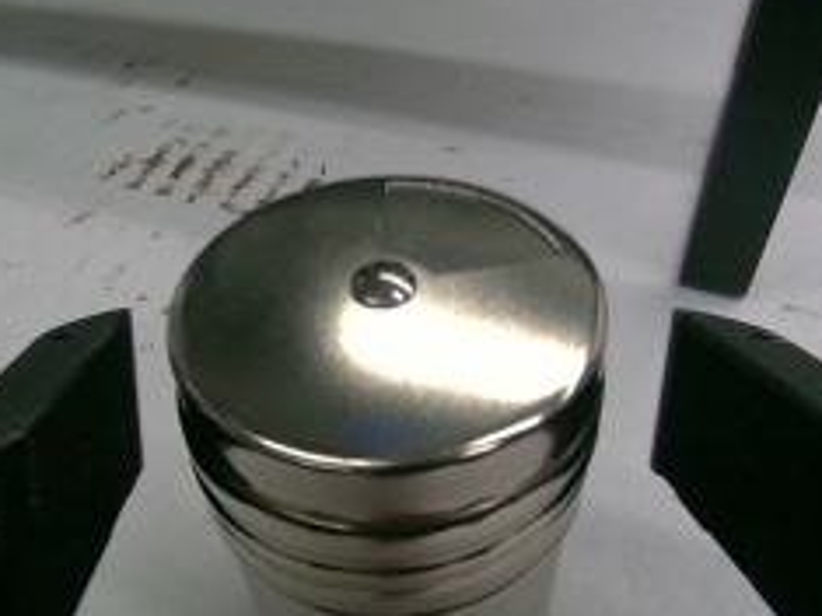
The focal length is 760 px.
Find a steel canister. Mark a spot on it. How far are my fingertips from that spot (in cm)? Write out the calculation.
Where the fingertips would meet: at (388, 357), depth ≈ 11.2 cm
Steel canister: at (386, 313), depth ≈ 7.2 cm
Forward = object depth − fingertip depth = 7.2 − 11.2 = -4.0 cm
Right of the fingertips ≈ -0.3 cm
Down from the fingertips ≈ -0.7 cm
Distance = √(forward² + right² + down²) = √((-4.0)² + (-0.3)² + (-0.7)²) = 4.1 cm
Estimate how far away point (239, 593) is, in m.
0.135
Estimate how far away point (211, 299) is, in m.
0.075
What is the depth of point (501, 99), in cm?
25.1
